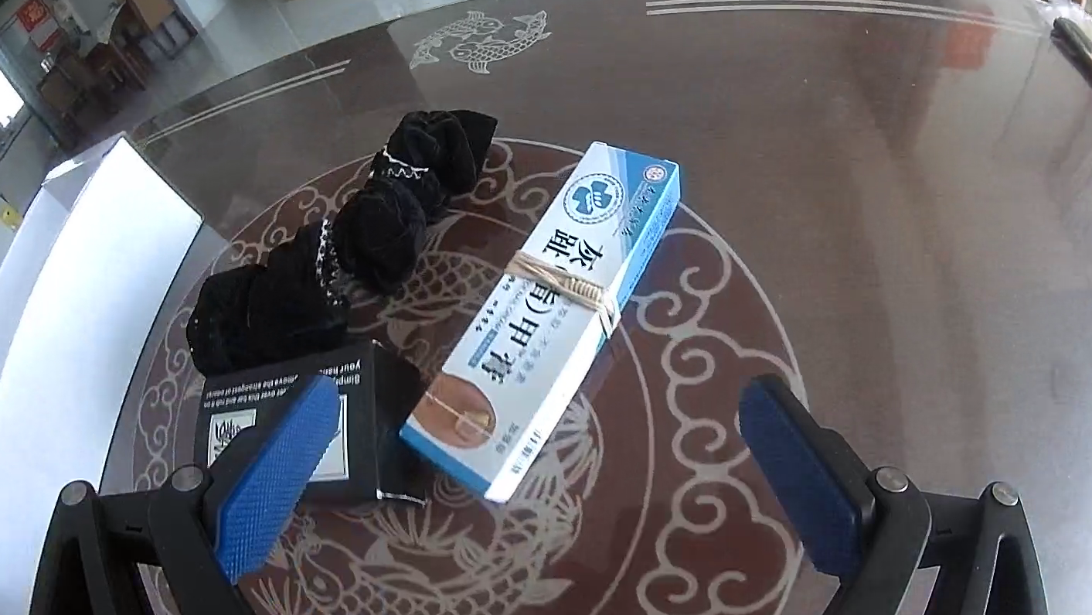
If I'm looking through this camera, how far away is the blue-and-white box at 552,319?
[A] 31.1 centimetres [B] 61.8 centimetres [C] 15.7 centimetres [D] 122.6 centimetres
=> C
Is the blue-and-white box at 552,319 small enough across to fit a 9 centimetres opening?
[A] No [B] Yes
=> B
What's the 3D distance the black box at 377,429 to the blue-and-white box at 552,319?
[A] 3.9 centimetres [B] 6.9 centimetres
=> B
please estimate depth for the black box at 377,429
[A] 27.1 centimetres [B] 14.0 centimetres
=> B
